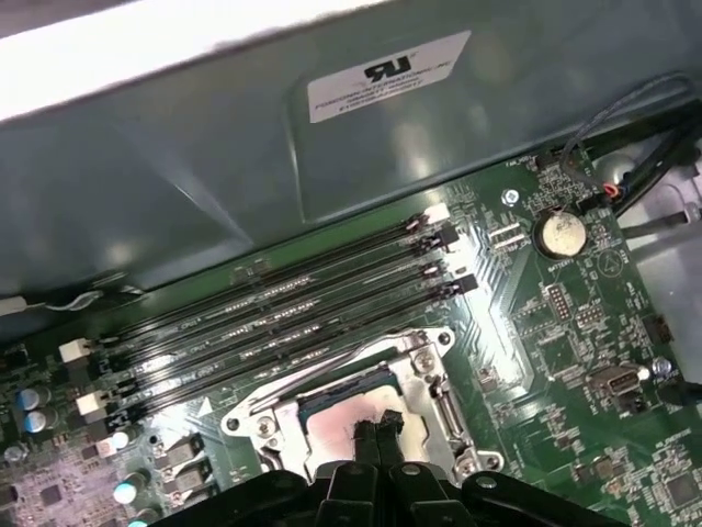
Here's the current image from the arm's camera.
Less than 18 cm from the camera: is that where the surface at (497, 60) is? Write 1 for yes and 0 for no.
1
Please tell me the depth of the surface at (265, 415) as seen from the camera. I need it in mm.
about 176 mm
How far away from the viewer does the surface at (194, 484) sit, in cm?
about 16.9 cm
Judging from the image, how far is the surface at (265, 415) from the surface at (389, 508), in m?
about 0.083 m
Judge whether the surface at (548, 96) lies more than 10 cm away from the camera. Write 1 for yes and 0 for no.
1
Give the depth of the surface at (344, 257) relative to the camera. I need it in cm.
about 18.7 cm
